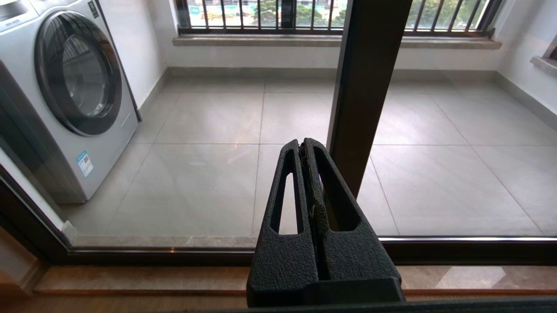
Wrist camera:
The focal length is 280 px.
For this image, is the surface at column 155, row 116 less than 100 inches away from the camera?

Yes

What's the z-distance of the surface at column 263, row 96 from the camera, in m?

That's 1.966 metres.

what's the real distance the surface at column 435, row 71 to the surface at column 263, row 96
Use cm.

Looks like 134.6 centimetres.

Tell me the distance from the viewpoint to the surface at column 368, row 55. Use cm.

It's 47.3 centimetres away.

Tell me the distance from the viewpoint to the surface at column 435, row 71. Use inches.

The surface at column 435, row 71 sits about 83.3 inches away.

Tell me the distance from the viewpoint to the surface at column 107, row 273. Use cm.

It's 94.4 centimetres away.

